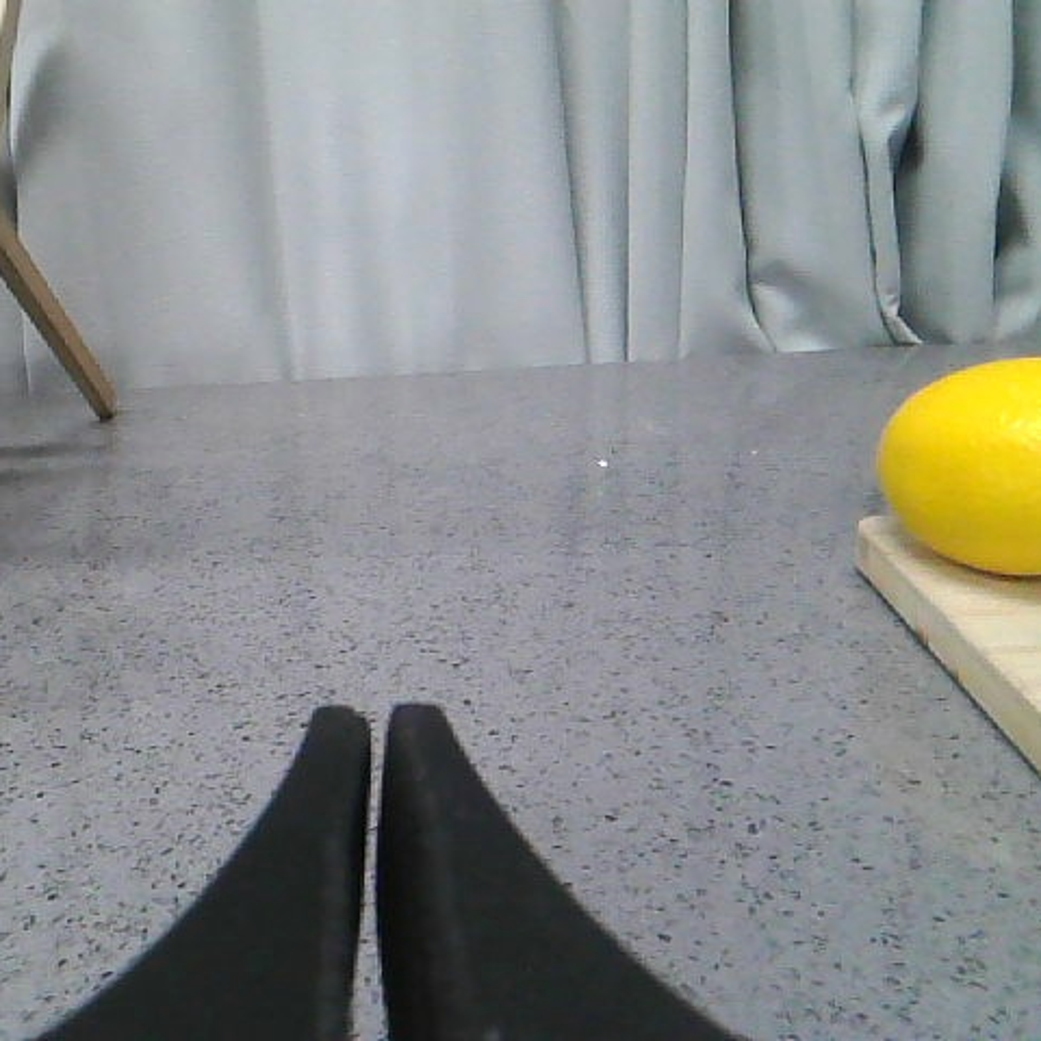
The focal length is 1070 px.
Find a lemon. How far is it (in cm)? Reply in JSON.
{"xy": [977, 445], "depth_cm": 31.1}
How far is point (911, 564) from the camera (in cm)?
34.5
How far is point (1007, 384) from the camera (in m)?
0.318
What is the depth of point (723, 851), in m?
0.252
